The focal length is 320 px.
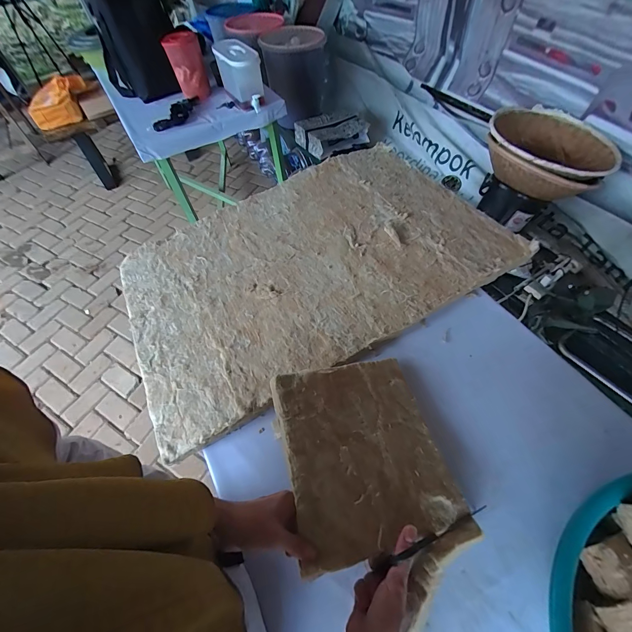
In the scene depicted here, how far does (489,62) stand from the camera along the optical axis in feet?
4.659

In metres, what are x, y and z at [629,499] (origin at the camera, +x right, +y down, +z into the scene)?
(0.333, 0.194, 0.339)

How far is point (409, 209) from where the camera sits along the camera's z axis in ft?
2.491

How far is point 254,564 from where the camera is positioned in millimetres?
425

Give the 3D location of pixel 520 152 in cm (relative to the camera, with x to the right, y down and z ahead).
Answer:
(68.3, -54.7, 106.7)

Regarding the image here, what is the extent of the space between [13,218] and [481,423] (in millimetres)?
2786

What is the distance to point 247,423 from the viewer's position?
544 mm

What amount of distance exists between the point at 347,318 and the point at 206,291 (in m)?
0.301

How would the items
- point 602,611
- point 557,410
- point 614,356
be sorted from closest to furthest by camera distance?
point 602,611 < point 557,410 < point 614,356

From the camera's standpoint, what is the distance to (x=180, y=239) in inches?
30.40

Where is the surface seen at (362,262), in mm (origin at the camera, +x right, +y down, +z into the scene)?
(98, -113, 673)

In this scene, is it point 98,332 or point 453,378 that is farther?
point 98,332

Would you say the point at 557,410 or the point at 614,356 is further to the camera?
the point at 614,356

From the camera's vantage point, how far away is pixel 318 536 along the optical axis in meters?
0.377

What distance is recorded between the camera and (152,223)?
2.043m

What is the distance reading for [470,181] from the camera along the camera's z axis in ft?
5.069

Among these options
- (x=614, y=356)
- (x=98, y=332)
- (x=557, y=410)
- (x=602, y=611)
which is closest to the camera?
(x=602, y=611)

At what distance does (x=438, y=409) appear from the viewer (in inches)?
20.80

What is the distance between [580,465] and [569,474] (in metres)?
0.022

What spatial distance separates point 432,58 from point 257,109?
1.109 meters

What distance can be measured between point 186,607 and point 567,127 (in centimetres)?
173.1

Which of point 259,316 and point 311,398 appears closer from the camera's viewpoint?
point 311,398

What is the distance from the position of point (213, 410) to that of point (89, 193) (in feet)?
7.687
